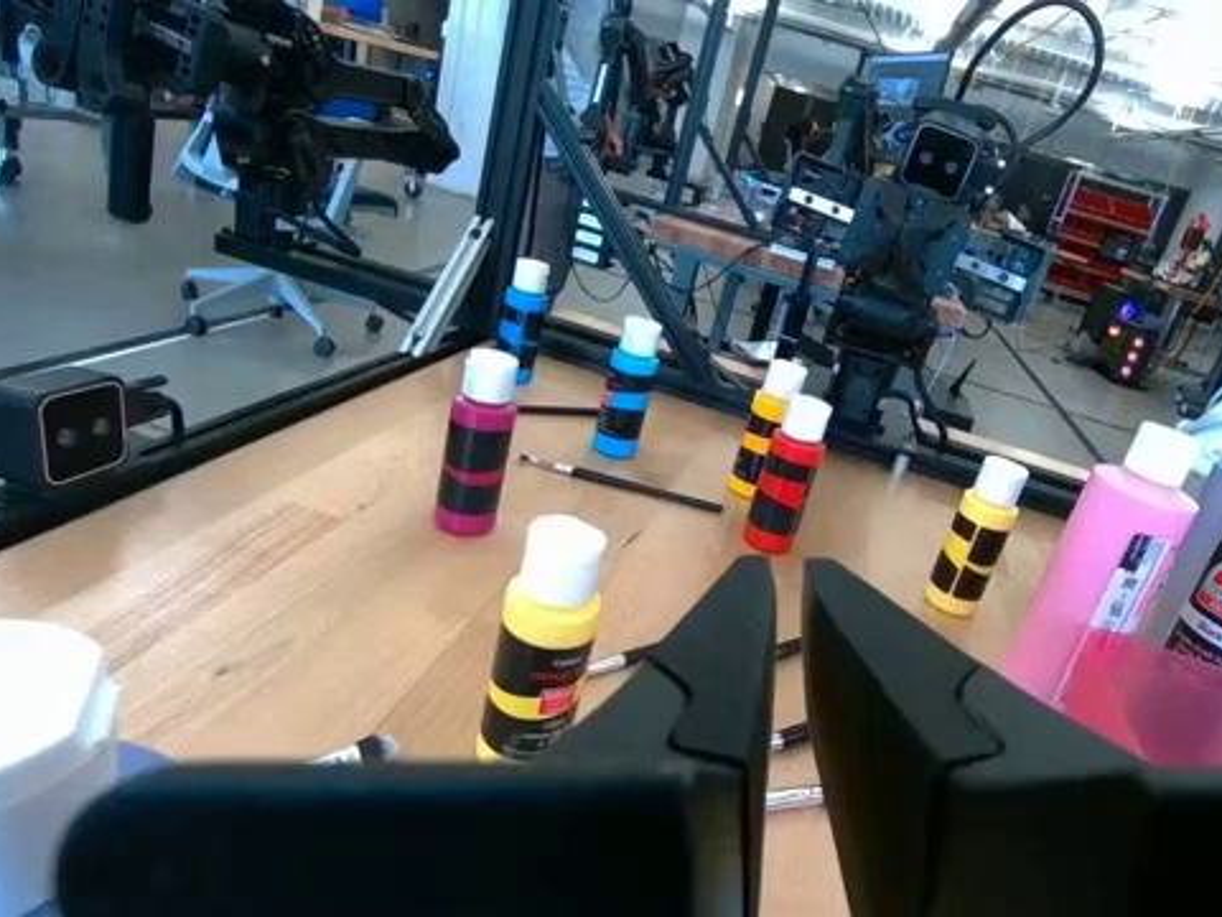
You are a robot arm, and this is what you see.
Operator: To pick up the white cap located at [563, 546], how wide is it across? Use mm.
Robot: 26
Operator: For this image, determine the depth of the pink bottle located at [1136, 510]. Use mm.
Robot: 377
